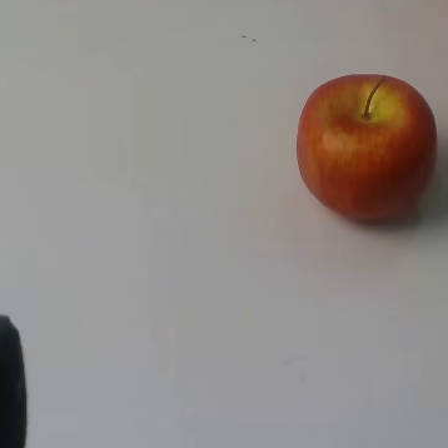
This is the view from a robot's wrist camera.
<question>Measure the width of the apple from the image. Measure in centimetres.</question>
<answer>7.5 centimetres.</answer>
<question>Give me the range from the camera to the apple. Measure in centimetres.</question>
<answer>40.0 centimetres.</answer>
